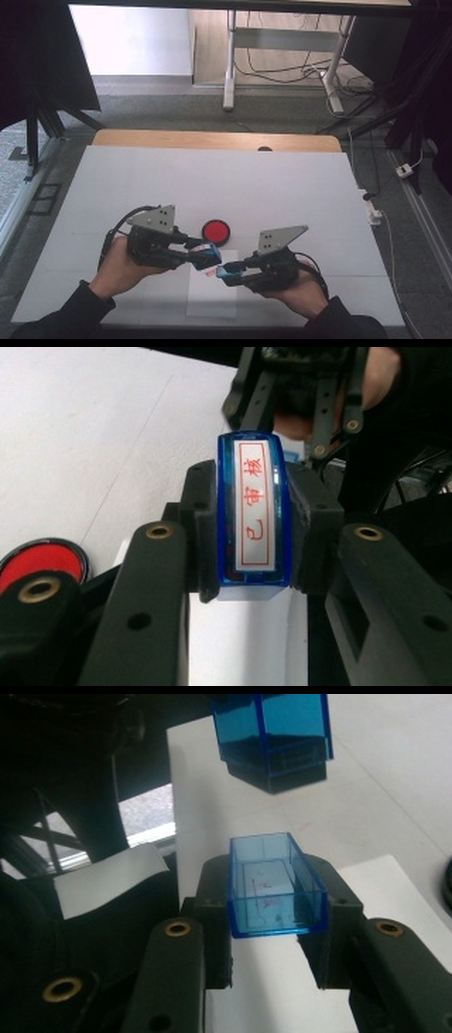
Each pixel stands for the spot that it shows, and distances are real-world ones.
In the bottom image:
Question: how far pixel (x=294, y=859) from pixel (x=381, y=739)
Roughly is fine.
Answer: Best guess: 11 inches.

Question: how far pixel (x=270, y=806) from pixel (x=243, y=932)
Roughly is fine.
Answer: Best guess: 9 inches.

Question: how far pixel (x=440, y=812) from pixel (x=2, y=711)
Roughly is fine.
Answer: Best guess: 14 inches.

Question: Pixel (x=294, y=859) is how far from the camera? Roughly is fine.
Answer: Looks like 4 inches.

